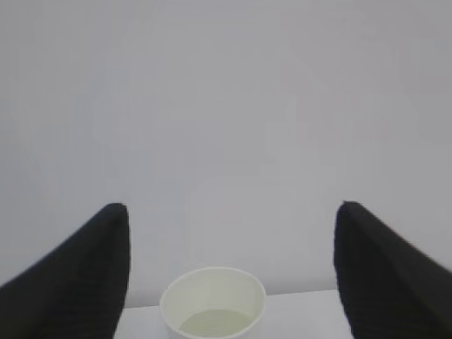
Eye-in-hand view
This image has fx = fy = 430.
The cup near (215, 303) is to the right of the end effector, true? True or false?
False
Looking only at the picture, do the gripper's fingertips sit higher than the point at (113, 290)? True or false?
True
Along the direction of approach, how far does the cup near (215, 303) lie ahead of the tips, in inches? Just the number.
8.0
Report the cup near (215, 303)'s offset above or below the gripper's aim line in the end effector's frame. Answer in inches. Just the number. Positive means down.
8.7
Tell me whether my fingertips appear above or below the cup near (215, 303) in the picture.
Above
